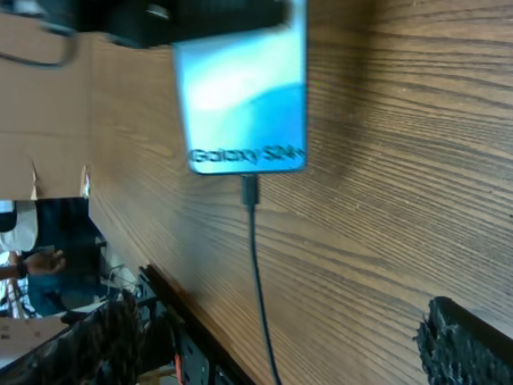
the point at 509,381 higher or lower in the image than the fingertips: lower
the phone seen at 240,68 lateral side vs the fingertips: left
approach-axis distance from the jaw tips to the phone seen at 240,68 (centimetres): 14.7
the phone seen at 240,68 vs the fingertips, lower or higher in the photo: higher
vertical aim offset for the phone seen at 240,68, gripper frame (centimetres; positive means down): -4.1
